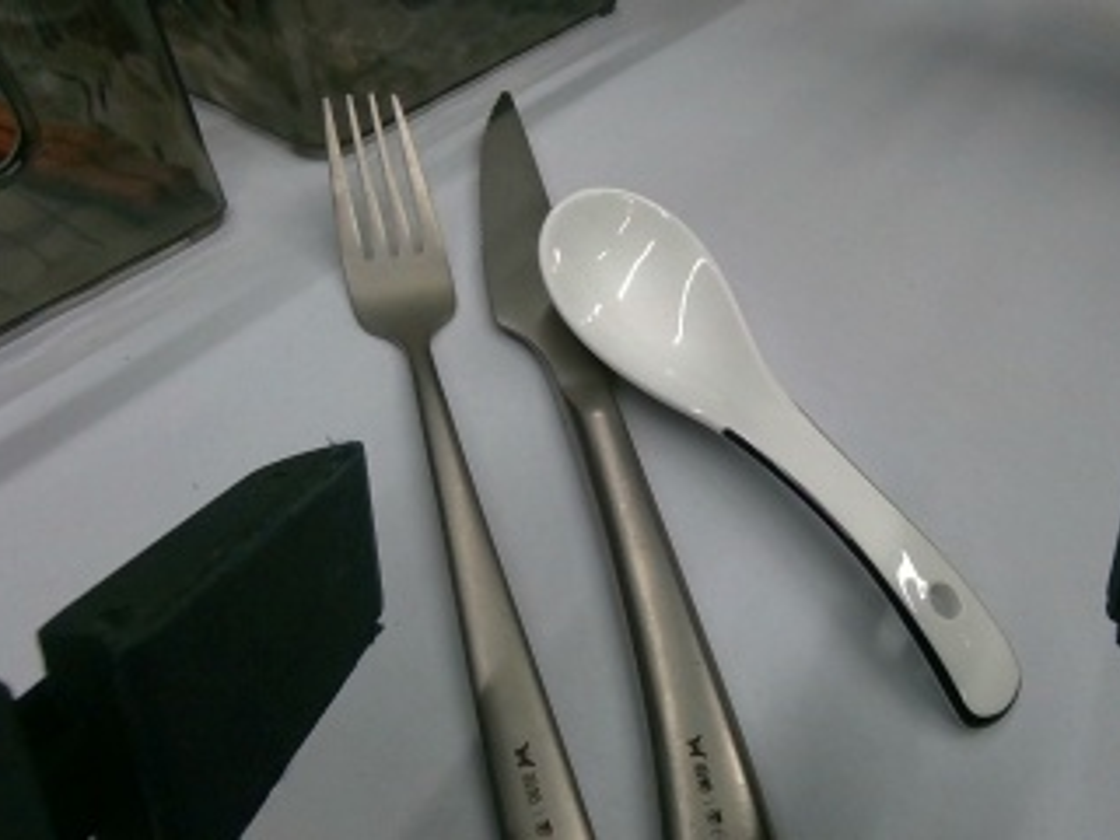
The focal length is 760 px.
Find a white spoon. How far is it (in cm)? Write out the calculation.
Location: (631, 271)
Endpoints: (556, 206), (1016, 666)
Apparent size = √((1016 − 556)² + (666 − 206)²) = 651 px
Physical size ≈ 13.2 cm
Depth = focal length × physical size ÷ apparent size = 760 × 13.2 ÷ 651 = 15.4 cm
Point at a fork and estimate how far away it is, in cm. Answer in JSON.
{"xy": [393, 260], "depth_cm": 18.2}
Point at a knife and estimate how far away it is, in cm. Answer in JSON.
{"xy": [705, 764], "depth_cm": 11.6}
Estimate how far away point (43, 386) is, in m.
0.151
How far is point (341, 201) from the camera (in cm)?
18.6
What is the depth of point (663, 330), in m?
0.164
